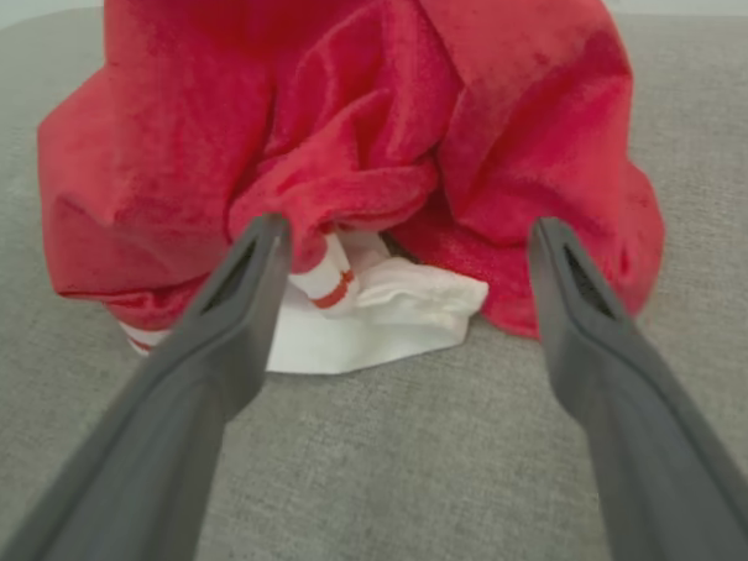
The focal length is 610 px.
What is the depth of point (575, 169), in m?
0.178
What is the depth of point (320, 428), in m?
0.186
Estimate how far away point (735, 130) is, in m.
0.246
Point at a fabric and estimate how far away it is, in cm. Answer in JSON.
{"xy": [318, 93], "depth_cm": 18.3}
